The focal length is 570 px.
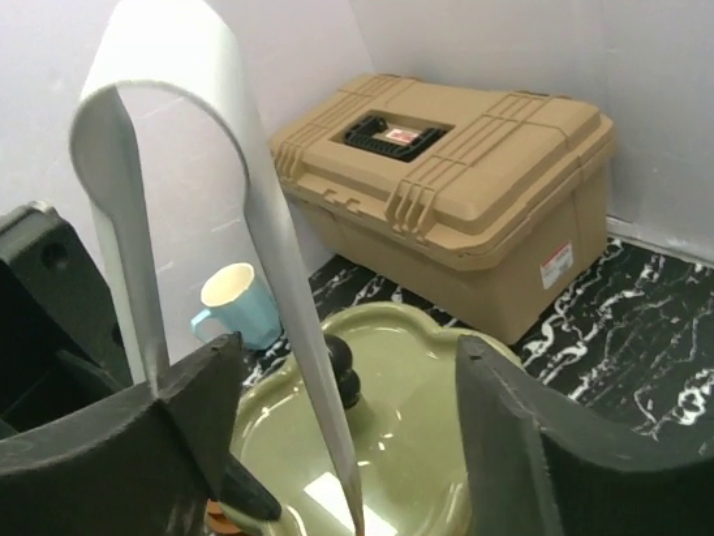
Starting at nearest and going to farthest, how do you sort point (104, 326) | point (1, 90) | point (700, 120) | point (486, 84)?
point (104, 326) < point (700, 120) < point (1, 90) < point (486, 84)

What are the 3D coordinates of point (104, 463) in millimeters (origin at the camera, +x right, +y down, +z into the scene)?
(-35, 27, 78)

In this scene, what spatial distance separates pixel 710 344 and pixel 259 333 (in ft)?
1.817

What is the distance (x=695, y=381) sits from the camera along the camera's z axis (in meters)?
0.545

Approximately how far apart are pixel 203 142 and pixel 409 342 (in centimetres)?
53.5

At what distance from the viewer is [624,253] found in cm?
70.5

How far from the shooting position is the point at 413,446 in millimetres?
328

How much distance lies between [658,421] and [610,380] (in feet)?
0.214

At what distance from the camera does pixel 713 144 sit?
0.582m

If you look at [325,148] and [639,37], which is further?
[325,148]

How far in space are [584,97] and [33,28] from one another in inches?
25.30

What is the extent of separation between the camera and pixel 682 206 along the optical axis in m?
0.655

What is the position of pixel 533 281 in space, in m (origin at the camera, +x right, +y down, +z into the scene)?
(0.198, 0.015, 0.627)

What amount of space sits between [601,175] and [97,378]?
591 mm

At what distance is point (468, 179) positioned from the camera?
1.846 ft

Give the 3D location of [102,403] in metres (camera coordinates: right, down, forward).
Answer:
(-0.044, 0.023, 0.097)

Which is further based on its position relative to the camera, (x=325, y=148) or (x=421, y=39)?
(x=421, y=39)

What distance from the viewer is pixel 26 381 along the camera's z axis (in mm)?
180

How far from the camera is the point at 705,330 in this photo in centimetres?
58.2

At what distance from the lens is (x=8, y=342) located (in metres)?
0.172

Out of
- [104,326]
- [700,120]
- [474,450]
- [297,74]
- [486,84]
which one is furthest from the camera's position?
[297,74]

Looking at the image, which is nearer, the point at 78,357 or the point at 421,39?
the point at 78,357

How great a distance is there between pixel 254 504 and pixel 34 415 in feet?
0.251
